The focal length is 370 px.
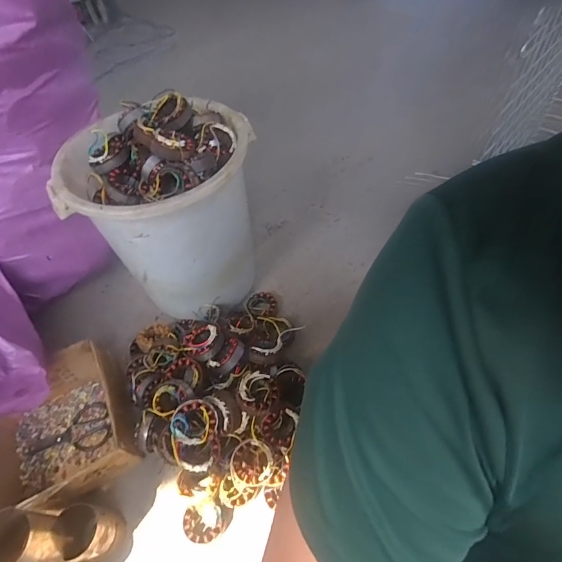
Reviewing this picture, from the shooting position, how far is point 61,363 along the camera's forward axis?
925 millimetres

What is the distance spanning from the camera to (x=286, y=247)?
120.5cm

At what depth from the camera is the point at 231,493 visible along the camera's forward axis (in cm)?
77.8

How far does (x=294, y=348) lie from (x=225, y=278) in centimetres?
26.4

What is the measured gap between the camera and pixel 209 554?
2.446 feet

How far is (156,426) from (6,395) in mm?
322

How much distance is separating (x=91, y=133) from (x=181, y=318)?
0.50 m

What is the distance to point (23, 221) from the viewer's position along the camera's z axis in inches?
34.26

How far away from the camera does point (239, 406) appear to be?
2.464ft

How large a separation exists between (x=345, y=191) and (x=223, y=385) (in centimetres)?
87.3

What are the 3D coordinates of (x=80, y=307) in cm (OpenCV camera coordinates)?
(-62.2, 8.3, 115.8)

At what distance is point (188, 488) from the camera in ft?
2.50

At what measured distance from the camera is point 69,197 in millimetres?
722

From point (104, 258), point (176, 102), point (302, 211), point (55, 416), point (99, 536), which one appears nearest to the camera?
point (99, 536)

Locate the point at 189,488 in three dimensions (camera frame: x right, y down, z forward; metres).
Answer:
(-0.186, 0.425, 0.764)

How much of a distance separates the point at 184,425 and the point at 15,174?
640 mm

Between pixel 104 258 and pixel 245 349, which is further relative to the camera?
pixel 104 258

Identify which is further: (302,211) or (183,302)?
(302,211)

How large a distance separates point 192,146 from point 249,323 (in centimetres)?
46.0

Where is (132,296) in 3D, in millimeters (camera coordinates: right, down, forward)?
(-438, 45, 1102)

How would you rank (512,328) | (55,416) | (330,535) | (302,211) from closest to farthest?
1. (512,328)
2. (330,535)
3. (55,416)
4. (302,211)

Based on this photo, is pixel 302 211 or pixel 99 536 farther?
pixel 302 211

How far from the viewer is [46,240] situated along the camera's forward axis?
93.7 centimetres
